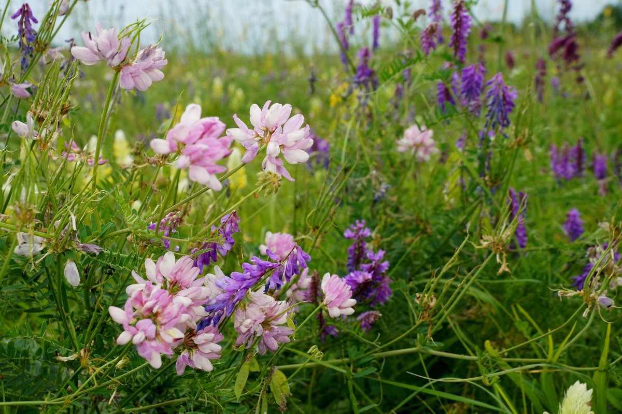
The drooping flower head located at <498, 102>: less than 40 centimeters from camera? Nope
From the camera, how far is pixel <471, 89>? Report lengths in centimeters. 60.5
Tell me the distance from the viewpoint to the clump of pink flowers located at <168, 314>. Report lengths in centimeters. 32.4
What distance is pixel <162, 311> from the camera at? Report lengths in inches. 12.9
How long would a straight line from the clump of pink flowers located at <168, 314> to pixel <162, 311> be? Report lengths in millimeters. 5
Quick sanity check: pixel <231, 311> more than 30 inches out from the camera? Nope
